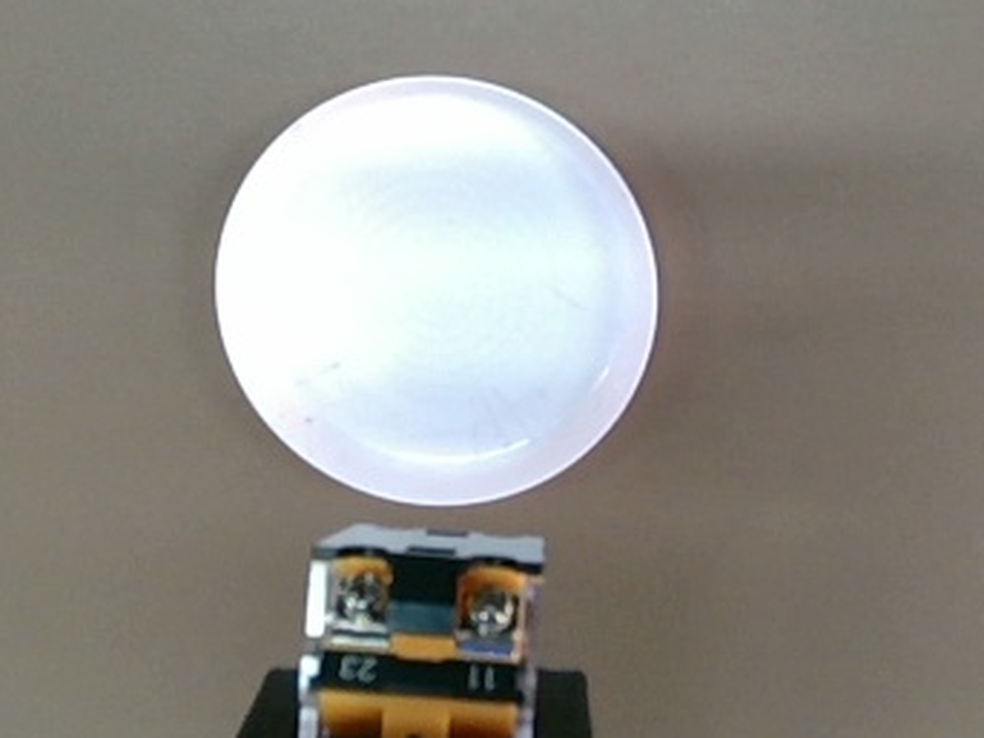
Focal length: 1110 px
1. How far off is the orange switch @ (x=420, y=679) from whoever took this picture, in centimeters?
13.4
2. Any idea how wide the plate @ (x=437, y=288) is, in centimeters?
18.7
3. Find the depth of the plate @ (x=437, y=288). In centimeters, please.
47.7
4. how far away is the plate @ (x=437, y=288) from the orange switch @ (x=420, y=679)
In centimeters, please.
34.8
